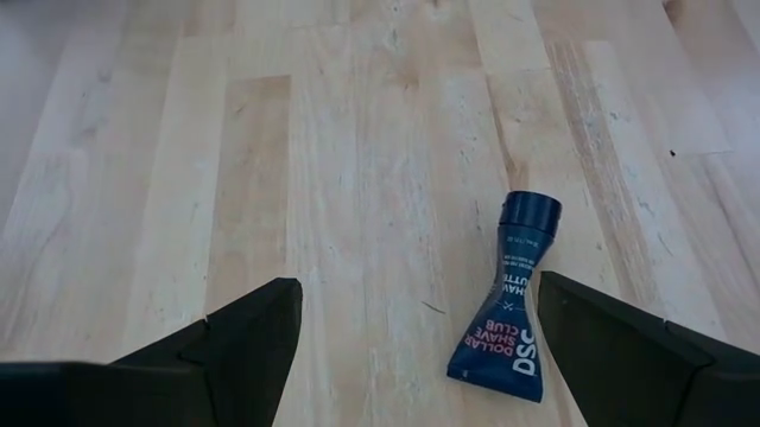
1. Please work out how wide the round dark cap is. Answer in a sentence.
Measured across, the round dark cap comes to 0.018 m.
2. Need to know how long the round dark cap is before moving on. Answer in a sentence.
Lengthwise, the round dark cap comes in at around 0.028 m.
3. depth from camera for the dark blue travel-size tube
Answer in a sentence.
The camera sees the dark blue travel-size tube at a depth of 0.190 m.
